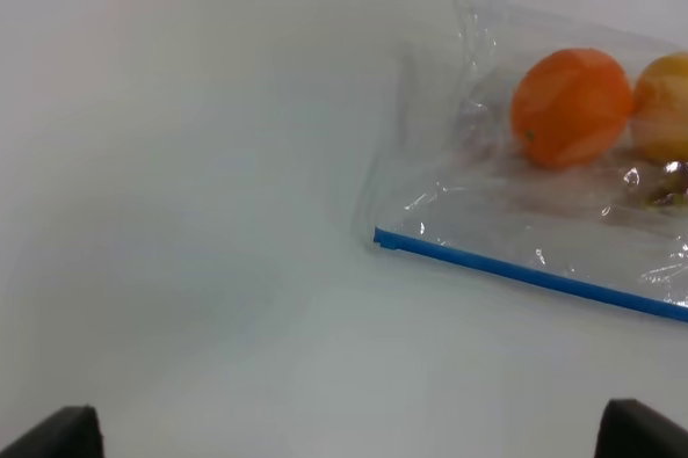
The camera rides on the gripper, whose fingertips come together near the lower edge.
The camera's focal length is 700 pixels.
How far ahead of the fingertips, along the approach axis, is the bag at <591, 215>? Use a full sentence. For the fingertips to be even with the bag at <591, 215>, the arm must advance 0.345 m.
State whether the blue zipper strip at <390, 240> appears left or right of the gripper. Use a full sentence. Measured against the claw, the blue zipper strip at <390, 240> lies right.
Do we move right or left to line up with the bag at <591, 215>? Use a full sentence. Measured against the claw, the bag at <591, 215> lies right.
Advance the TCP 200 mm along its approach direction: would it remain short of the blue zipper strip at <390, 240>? yes
